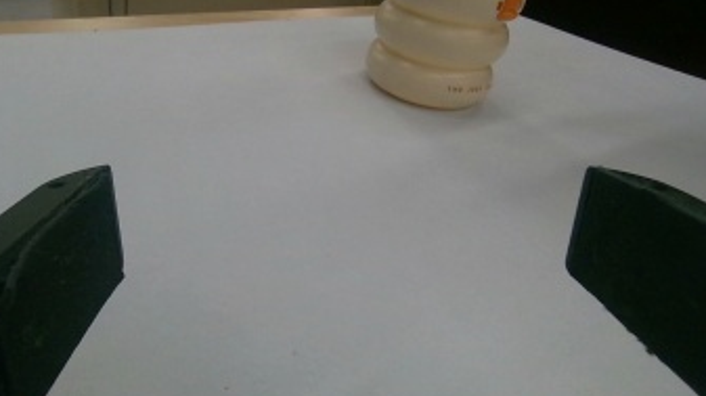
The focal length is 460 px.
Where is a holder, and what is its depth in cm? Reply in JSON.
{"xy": [443, 30], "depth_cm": 31.5}
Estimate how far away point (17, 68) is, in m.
0.312
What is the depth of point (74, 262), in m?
0.073
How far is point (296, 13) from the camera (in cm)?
59.2
